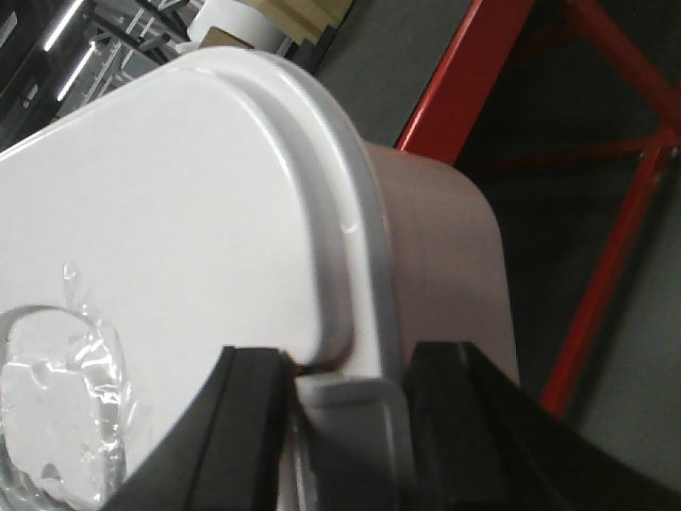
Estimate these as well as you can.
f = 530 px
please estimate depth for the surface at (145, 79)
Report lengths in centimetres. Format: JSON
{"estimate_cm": 15.2}
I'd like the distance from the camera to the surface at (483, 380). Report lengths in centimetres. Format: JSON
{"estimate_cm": 9.0}
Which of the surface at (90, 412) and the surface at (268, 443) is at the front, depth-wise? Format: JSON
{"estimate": "surface at (268, 443)"}
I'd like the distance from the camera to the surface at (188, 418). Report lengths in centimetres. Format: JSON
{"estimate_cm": 8.3}
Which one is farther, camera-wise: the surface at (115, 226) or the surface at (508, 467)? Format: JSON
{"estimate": "surface at (115, 226)"}
